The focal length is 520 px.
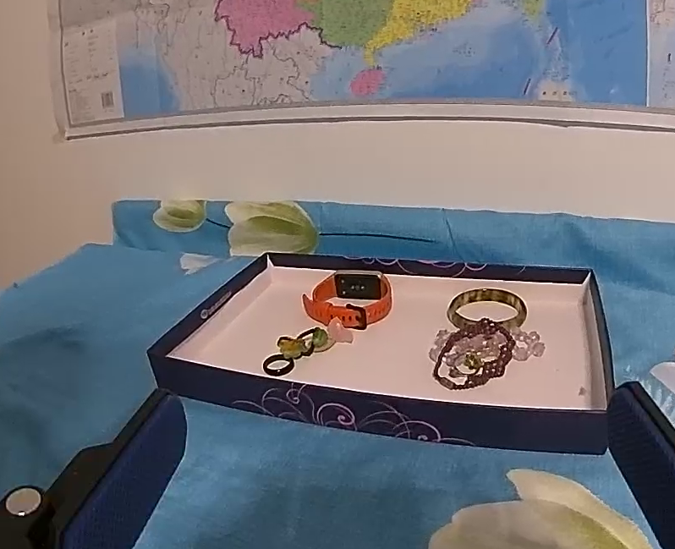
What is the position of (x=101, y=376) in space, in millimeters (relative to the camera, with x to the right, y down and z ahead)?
(-184, 79, 367)

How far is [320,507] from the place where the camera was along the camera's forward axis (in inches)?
9.73

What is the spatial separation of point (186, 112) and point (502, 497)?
558 millimetres

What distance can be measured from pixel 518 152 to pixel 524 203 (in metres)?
0.052

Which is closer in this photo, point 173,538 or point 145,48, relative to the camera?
point 173,538

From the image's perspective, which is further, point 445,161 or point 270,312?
point 445,161

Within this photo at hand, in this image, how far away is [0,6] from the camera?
693 millimetres

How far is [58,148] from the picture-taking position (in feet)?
2.417

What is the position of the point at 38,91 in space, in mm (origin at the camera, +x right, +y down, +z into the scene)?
(-501, -289, 715)

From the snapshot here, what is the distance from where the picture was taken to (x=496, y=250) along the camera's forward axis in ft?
1.599

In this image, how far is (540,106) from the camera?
1.460 ft

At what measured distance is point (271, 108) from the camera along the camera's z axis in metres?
0.560

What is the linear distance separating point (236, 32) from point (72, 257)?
35.0 centimetres

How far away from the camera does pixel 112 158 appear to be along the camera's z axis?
691 mm

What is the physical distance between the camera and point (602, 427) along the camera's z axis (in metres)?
0.239

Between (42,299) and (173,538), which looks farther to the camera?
(42,299)

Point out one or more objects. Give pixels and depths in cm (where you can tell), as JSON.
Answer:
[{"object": "dark blue box", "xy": [390, 417], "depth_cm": 28.3}, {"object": "beaded bracelets", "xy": [479, 354]}, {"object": "orange watch", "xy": [349, 300]}, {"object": "greenish bangle", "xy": [487, 309]}]

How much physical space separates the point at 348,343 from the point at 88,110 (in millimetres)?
562
